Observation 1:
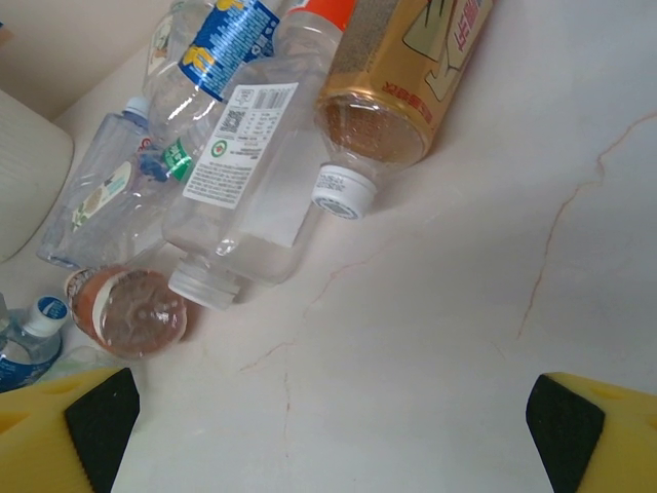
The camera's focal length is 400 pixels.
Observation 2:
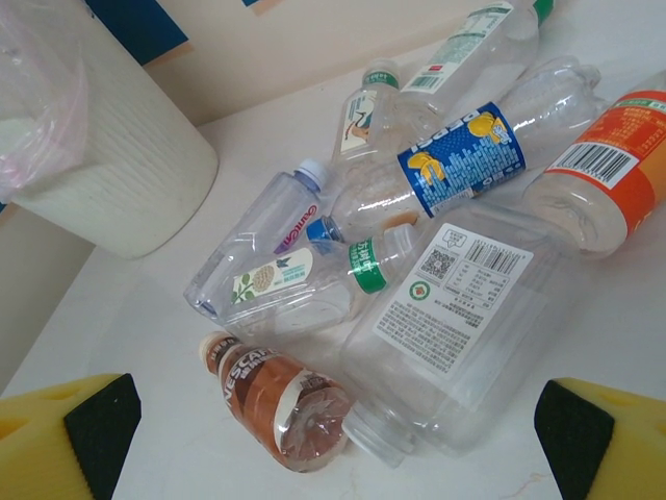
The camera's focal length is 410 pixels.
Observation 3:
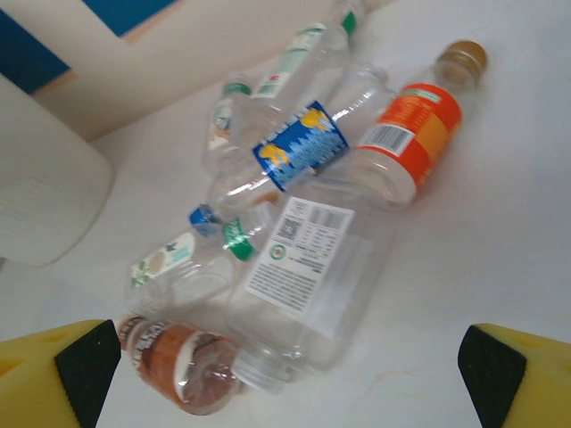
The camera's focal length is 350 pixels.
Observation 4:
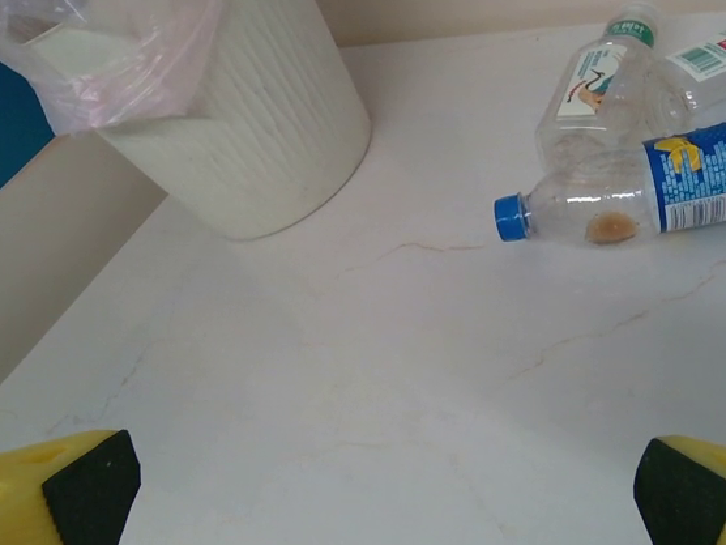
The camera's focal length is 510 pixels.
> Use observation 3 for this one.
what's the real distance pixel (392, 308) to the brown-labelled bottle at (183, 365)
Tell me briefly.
Just about 155 mm.
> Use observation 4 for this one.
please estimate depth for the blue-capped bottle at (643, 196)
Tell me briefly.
It's about 293 mm away.
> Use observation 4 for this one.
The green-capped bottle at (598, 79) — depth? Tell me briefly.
It's 347 mm away.
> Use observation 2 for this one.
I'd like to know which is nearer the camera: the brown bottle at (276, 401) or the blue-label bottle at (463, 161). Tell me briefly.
The closer one is the brown bottle.
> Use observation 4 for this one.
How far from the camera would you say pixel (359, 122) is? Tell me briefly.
518 mm.
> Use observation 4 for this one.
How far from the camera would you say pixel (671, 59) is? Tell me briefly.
Approximately 315 mm.
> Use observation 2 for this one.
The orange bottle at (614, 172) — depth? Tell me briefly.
Depth: 210 mm.
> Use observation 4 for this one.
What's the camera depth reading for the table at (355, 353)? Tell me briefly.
380 mm from the camera.
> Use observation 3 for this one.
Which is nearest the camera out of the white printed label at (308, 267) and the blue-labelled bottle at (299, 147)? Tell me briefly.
The white printed label is the nearer one.
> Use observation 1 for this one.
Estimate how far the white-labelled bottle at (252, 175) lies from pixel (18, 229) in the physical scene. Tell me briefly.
Close to 470 mm.
